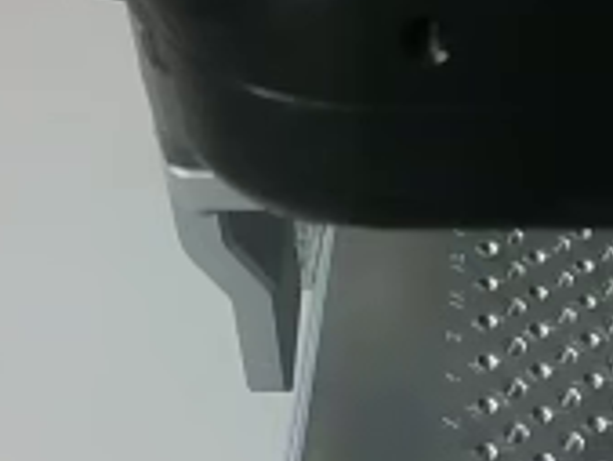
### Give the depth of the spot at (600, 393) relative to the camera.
around 15.3 inches

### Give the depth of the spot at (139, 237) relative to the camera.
around 17.3 inches

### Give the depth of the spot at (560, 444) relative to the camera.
around 14.6 inches

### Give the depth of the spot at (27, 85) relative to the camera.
around 19.8 inches

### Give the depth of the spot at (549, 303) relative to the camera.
around 16.5 inches

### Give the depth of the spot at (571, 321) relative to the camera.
around 16.4 inches

